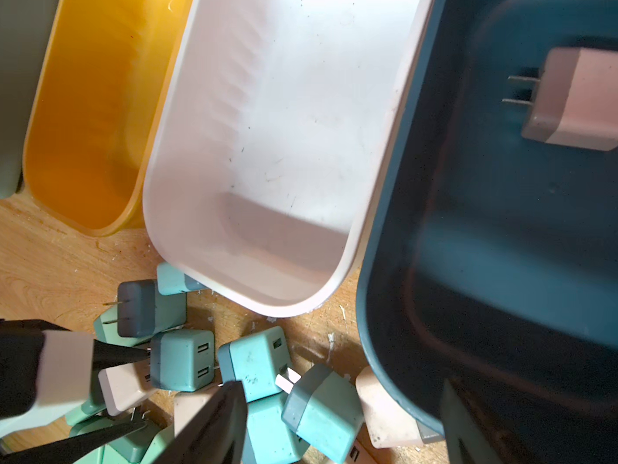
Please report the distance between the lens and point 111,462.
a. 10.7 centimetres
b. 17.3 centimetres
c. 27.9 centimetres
c.
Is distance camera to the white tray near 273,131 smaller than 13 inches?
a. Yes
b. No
a.
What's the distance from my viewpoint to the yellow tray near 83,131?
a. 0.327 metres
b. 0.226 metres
a.
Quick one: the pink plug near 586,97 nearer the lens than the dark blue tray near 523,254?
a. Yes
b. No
a.
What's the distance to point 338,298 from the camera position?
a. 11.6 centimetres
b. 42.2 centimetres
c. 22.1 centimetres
c.
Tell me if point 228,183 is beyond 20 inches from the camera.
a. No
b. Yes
a.
